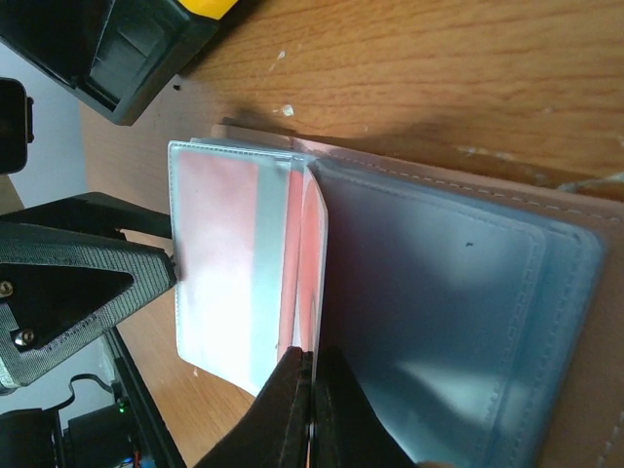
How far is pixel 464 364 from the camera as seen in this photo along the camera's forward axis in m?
0.080

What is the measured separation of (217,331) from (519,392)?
0.381 feet

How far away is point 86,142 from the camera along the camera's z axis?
49.2 cm

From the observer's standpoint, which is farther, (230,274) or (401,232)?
(230,274)

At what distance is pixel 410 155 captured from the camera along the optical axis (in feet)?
0.292

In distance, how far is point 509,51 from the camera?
6.9cm

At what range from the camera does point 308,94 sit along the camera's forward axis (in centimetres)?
11.7

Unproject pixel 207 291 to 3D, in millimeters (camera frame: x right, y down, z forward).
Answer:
(-42, 24, 155)

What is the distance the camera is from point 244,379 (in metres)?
0.155

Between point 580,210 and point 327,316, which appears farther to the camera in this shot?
point 327,316

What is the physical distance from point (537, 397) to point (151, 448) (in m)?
0.380

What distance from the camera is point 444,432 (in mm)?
87

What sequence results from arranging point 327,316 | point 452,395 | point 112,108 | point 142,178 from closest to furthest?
point 452,395, point 327,316, point 112,108, point 142,178

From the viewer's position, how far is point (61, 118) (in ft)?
1.822

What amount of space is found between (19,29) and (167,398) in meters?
0.265

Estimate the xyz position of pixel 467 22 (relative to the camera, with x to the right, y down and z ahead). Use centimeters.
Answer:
(3.1, -4.1, 7.4)
